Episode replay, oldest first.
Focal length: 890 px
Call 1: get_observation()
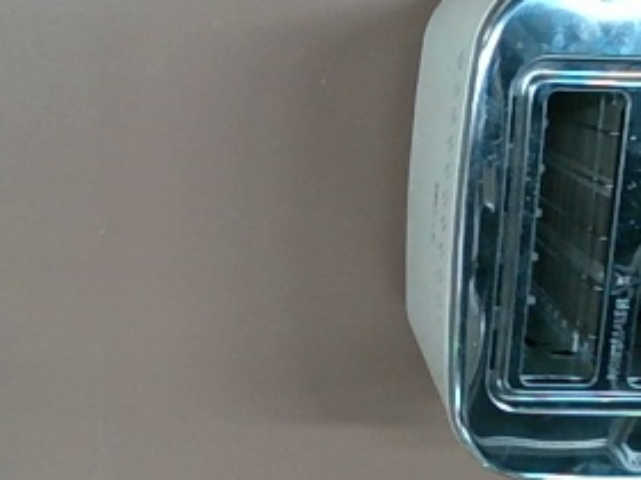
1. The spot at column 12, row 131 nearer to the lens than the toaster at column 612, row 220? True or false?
False
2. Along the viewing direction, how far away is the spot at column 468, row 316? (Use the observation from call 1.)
42.0 centimetres
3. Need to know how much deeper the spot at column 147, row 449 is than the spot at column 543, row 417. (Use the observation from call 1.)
18.9 centimetres
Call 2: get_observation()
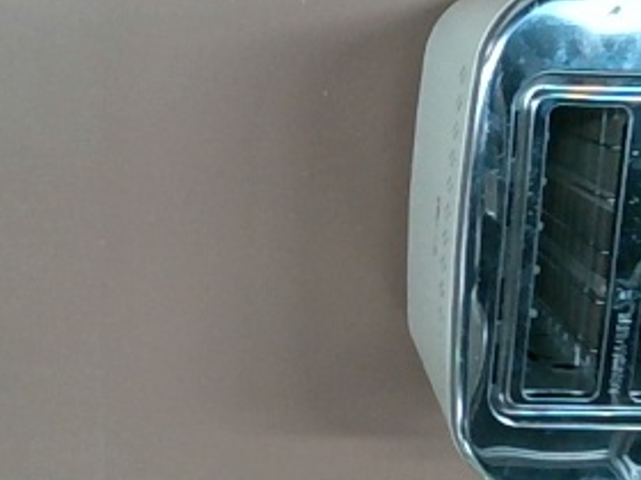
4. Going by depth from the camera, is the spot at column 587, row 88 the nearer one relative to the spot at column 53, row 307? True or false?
True
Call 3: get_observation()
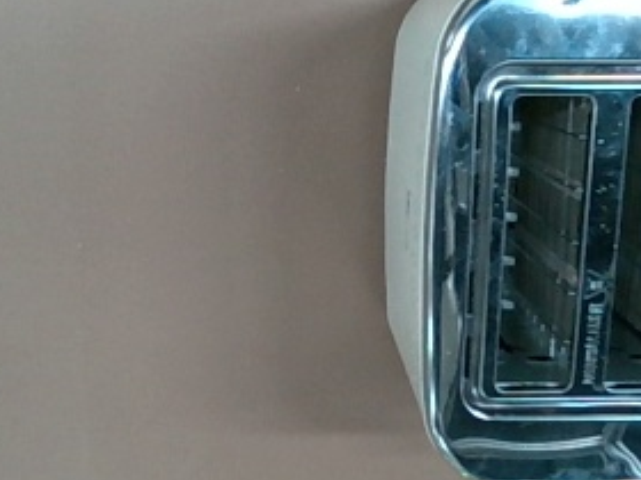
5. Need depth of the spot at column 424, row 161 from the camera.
40.5 centimetres
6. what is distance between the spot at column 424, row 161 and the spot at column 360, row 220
18.0 centimetres
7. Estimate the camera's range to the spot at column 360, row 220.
58.2 centimetres
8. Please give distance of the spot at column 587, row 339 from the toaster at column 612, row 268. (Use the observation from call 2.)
4.8 centimetres
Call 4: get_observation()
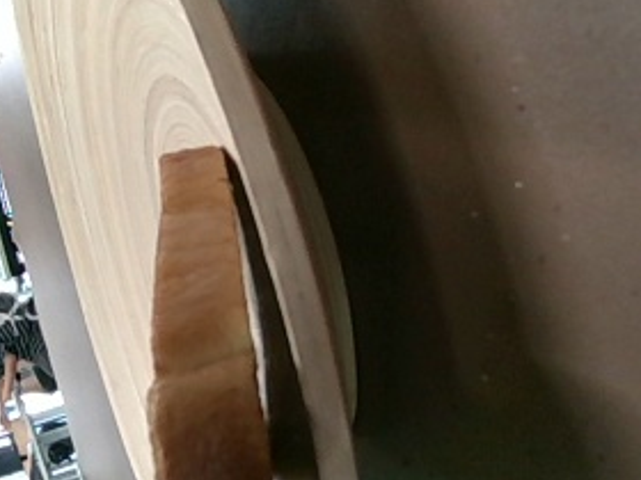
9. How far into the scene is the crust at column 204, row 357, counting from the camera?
14.8 centimetres
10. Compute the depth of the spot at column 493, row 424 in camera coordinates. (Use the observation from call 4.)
18.6 centimetres
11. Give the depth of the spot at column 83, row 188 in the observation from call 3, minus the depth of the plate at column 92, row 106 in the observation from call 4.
20.7 centimetres
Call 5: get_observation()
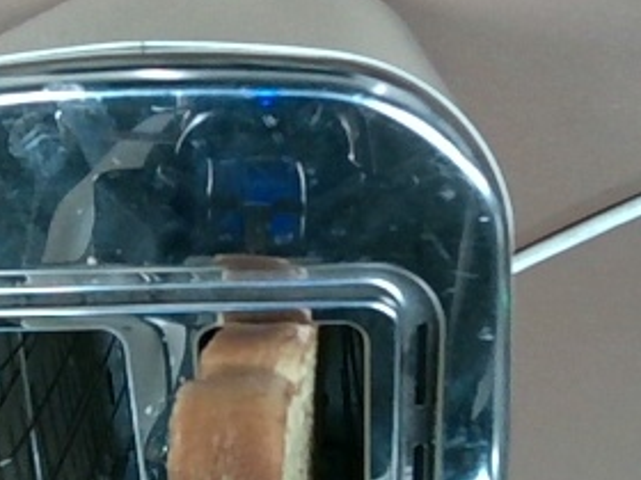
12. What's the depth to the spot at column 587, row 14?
34.2 centimetres
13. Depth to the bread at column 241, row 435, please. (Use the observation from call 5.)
14.5 centimetres
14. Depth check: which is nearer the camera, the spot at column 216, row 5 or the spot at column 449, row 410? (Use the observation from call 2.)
The spot at column 449, row 410
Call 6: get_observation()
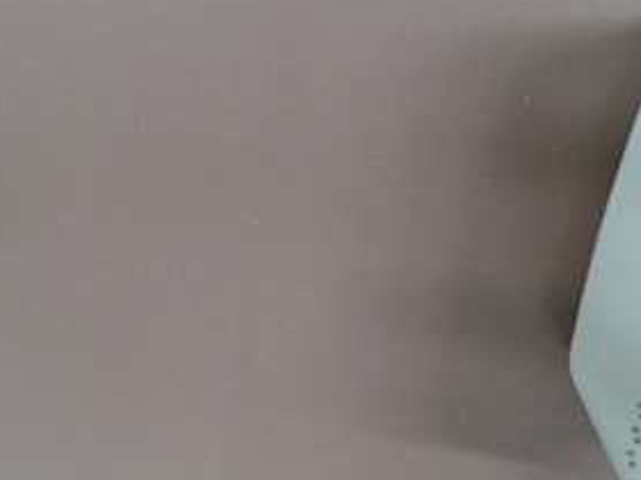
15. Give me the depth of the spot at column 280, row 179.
53.5 centimetres
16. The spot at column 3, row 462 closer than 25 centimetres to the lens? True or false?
False
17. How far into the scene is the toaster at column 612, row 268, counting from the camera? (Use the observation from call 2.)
41.4 centimetres
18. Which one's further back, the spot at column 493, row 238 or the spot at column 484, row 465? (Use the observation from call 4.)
The spot at column 484, row 465
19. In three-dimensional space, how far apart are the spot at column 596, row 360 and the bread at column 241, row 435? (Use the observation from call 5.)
28.8 centimetres
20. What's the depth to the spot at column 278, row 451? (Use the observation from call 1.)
62.5 centimetres
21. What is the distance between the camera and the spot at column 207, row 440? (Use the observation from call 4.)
14.0 centimetres
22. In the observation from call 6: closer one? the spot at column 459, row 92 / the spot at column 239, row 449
The spot at column 459, row 92
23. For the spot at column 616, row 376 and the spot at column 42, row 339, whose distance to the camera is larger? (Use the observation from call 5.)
The spot at column 616, row 376
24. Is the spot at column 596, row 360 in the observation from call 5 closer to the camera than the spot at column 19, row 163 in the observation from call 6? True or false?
True
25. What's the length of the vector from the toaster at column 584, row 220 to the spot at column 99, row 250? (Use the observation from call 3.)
31.6 centimetres
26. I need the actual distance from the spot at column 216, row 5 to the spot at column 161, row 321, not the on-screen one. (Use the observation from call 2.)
21.0 centimetres
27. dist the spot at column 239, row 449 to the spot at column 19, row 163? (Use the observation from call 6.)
23.8 centimetres
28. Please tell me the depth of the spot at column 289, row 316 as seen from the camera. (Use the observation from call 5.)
18.6 centimetres
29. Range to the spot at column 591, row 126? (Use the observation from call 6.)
51.8 centimetres
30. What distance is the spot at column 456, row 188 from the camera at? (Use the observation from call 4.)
17.6 centimetres
